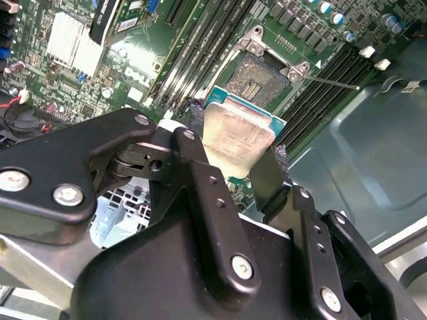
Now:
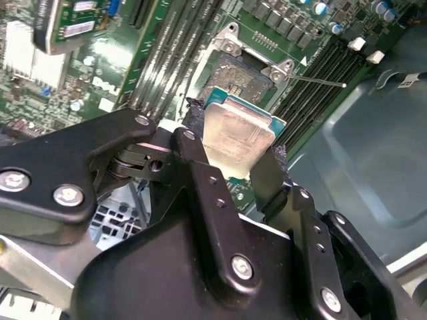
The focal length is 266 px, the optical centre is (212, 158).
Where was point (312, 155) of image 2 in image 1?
[320, 149]
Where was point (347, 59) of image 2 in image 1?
[357, 64]
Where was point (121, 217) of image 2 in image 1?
[136, 199]
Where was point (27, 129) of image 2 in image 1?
[57, 112]
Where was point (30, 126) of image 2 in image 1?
[60, 110]
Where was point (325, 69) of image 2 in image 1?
[337, 72]
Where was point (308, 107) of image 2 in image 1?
[319, 105]
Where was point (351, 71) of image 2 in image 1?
[360, 76]
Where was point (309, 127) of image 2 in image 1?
[319, 123]
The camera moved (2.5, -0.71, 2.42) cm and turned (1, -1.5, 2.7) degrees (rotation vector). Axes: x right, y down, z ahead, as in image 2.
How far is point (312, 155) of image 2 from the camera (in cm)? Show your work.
Same point in image 1: (320, 149)
Lens distortion: small
Without the rotation = (320, 149) rotated by (-1, 1.5, -2.7) degrees = (328, 148)
Shift in x = 328 − 312 = 16 px
Pixels from centre = 328 − 212 = 116 px
Depth = (focal length × move right − pixels from centre × move ahead) / shift = (266 × 2.5 − 116 × 2.42) / 16 = (665 − 280.72) / 16 = 384.28 / 16 = 24.0 cm
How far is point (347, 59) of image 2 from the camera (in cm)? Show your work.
Same point in image 1: (357, 64)
Lens distortion: small
Without the rotation = (357, 64) rotated by (-1, 1.5, -2.7) degrees = (361, 61)
Shift in x = 361 − 347 = 14 px
Pixels from centre = 361 − 212 = 149 px
Depth = (focal length × move right − pixels from centre × move ahead) / shift = (266 × 2.5 − 149 × 2.42) / 14 = (665 − 360.58) / 14 = 304.42 / 14 = 21.7 cm
